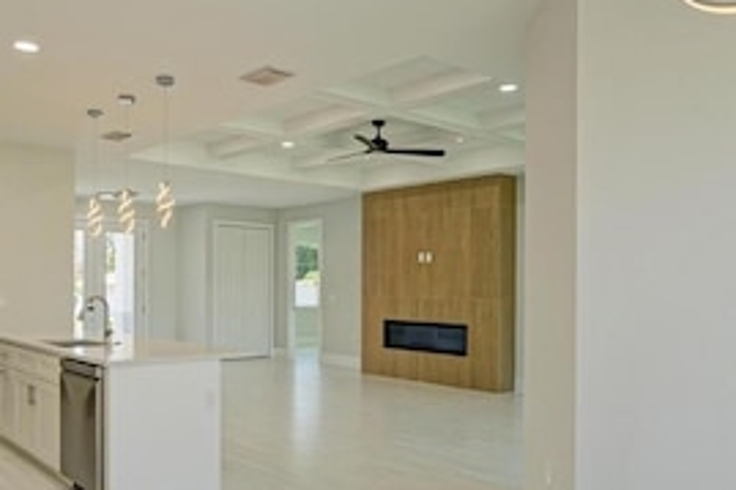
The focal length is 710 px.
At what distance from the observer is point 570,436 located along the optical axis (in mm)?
3122

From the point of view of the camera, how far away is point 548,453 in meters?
3.43

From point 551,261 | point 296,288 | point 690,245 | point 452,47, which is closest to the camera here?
point 690,245

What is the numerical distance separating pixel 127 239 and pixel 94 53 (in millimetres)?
7365

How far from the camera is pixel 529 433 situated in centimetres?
376

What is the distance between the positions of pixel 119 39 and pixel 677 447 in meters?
3.44

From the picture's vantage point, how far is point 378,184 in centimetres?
988

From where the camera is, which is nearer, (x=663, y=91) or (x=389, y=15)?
(x=663, y=91)

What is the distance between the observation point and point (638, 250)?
2.89m

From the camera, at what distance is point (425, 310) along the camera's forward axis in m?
9.40

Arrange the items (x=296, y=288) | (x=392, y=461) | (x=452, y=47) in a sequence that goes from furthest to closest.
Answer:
1. (x=296, y=288)
2. (x=392, y=461)
3. (x=452, y=47)

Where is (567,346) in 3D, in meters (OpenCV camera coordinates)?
(0.83, 0.45, 3.19)

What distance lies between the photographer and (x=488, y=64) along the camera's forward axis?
15.1ft

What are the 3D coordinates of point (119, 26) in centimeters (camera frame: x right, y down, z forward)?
(-137, -118, 382)

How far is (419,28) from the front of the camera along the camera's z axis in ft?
13.1

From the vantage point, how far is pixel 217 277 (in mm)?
11397

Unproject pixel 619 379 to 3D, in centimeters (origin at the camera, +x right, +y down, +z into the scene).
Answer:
(96, 54, 291)

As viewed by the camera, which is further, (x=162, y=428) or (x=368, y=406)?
(x=368, y=406)

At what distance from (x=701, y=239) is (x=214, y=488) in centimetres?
298

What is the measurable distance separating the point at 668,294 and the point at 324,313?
8.86 meters

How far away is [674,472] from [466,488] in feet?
6.59

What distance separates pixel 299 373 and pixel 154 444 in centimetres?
605
